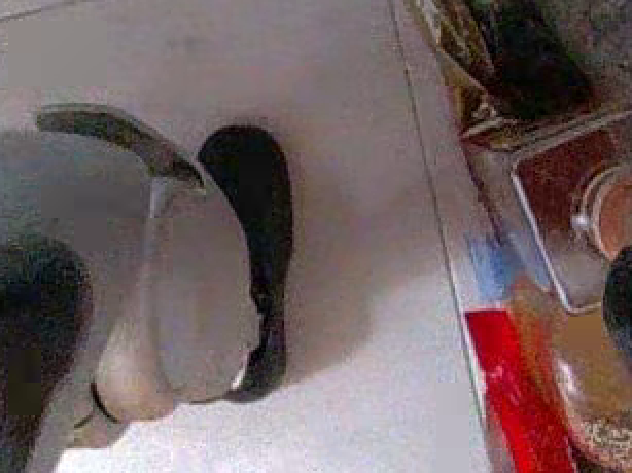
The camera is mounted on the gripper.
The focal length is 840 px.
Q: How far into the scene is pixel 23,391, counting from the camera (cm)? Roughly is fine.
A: About 9 centimeters.
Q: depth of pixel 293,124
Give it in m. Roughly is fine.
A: 0.64 meters, roughly.
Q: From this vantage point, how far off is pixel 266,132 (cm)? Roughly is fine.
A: Maybe 61 centimeters.
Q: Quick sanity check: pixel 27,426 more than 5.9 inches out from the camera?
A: No.
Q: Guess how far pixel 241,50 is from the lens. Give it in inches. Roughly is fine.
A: Close to 25 inches.
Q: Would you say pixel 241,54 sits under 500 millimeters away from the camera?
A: No.
